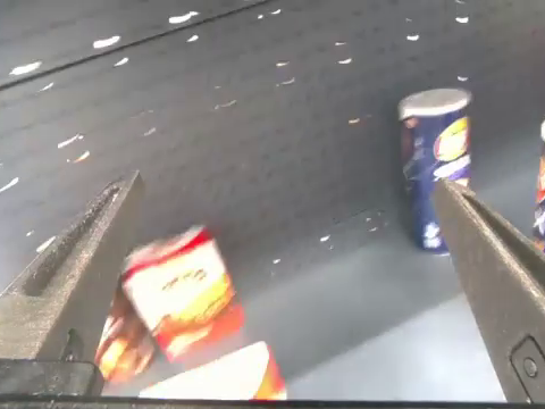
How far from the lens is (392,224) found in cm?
54.8

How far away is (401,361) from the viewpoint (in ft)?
1.232

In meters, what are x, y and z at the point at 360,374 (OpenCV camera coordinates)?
(0.088, 0.170, 0.371)

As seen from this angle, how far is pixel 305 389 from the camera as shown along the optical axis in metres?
0.364

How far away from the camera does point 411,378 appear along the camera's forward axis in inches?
14.16

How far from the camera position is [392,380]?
0.361 metres

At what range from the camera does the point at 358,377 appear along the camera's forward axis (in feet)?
1.205

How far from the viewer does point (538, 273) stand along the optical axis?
0.266 ft

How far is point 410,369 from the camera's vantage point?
367 millimetres

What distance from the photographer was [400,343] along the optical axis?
395 millimetres
